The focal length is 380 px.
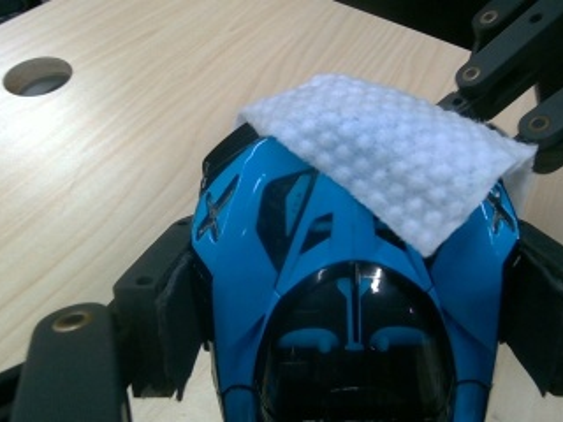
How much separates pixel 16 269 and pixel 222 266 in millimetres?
205

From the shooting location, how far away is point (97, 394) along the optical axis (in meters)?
0.05

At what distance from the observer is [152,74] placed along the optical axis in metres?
0.32

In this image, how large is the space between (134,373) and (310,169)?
0.05m

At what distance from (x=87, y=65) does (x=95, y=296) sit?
209 mm

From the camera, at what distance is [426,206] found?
0.07 m

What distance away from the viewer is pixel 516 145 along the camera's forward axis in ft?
0.29

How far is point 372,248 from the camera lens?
0.07m

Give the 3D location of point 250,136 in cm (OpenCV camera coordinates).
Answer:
(-0.6, -1.5, 7.8)

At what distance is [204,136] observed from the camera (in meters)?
0.29

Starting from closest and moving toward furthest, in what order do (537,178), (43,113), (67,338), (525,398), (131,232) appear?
(67,338)
(525,398)
(131,232)
(537,178)
(43,113)

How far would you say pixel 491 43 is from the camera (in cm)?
12.0

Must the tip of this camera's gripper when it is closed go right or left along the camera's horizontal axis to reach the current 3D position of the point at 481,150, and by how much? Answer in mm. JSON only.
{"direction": "right", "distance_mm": 20}

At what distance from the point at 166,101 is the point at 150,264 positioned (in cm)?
25.8

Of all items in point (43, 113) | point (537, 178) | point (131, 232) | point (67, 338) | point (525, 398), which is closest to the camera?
point (67, 338)

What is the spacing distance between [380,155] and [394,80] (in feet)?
0.95

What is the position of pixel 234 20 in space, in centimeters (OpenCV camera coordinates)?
(-4.4, -18.4, 37.0)

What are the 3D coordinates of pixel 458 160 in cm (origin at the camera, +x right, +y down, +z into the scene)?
(3.3, -0.9, 6.9)

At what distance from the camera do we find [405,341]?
0.07 meters

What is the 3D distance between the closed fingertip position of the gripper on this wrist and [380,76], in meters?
0.26

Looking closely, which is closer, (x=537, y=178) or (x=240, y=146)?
(x=240, y=146)

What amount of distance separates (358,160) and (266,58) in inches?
11.65

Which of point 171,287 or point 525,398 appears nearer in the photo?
point 171,287

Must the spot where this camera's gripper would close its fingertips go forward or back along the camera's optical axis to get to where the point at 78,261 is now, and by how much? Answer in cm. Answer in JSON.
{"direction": "forward", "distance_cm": 11.7}

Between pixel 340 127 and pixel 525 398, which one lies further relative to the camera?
pixel 525 398

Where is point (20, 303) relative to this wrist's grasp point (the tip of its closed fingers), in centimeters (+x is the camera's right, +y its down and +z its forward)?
(-15.8, 4.2, 10.3)

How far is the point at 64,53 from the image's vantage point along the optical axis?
33.6 cm
